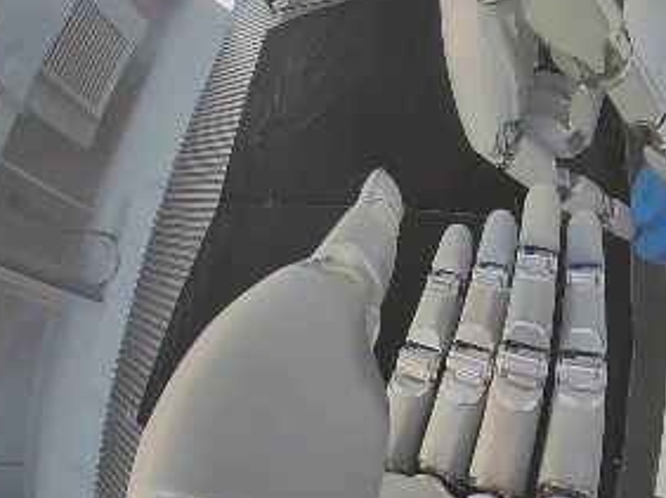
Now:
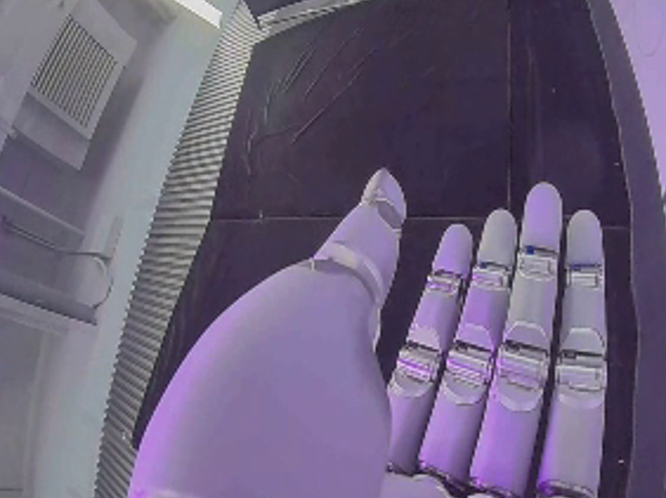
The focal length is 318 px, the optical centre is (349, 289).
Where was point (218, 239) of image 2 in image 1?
[227, 222]
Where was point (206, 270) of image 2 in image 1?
[215, 252]
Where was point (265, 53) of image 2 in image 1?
[278, 38]
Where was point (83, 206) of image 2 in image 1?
[92, 185]
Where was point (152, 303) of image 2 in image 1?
[160, 283]
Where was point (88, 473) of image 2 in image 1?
[92, 448]
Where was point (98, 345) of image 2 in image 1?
[104, 323]
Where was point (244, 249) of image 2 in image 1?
[253, 233]
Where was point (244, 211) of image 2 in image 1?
[253, 195]
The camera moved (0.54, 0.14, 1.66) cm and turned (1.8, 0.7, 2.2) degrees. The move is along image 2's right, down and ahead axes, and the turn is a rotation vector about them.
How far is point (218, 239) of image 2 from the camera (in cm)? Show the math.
In image 1: (227, 222)
Lens distortion: too large to triangulate
Depth by eye ≈ 102.7 cm
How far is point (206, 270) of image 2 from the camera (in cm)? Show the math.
In image 1: (215, 252)
Lens distortion: too large to triangulate
Depth by eye ≈ 101.1 cm
